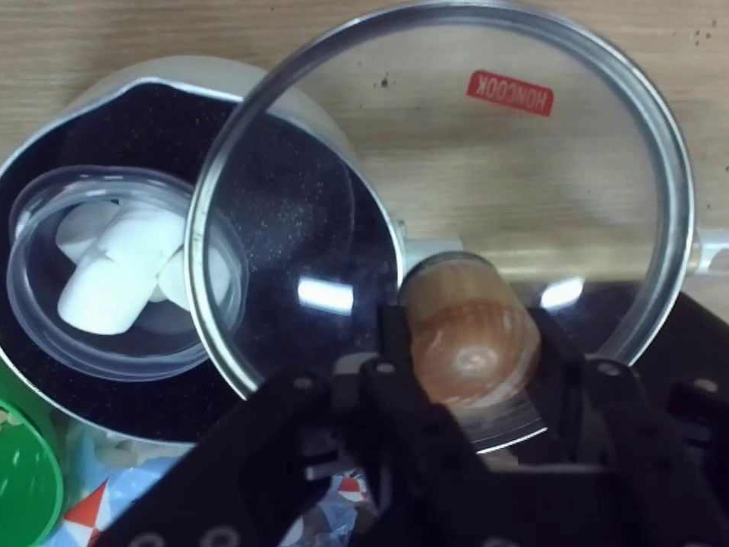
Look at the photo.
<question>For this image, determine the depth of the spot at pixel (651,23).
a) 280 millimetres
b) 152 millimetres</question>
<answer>a</answer>
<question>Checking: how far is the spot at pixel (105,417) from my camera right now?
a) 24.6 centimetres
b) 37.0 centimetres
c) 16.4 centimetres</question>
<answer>a</answer>
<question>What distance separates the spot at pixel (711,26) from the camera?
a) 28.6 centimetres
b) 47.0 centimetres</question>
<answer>a</answer>
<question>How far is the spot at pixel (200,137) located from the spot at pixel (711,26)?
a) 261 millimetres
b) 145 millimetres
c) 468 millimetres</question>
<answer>a</answer>
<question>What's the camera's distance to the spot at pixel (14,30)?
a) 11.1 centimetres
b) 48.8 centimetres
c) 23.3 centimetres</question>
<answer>c</answer>
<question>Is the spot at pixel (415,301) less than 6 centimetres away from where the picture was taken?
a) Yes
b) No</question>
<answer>b</answer>
